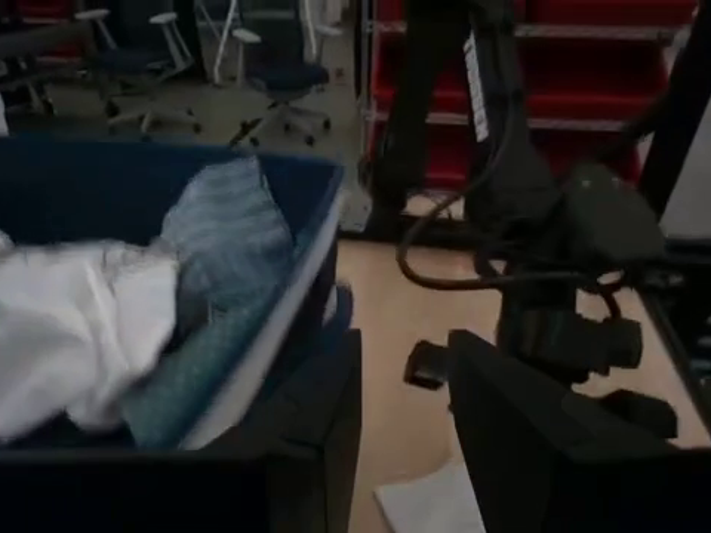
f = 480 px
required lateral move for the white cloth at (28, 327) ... Left.
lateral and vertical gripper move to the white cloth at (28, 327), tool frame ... Left 8 in, then down 3 in.
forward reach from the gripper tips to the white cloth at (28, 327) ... 6 in.
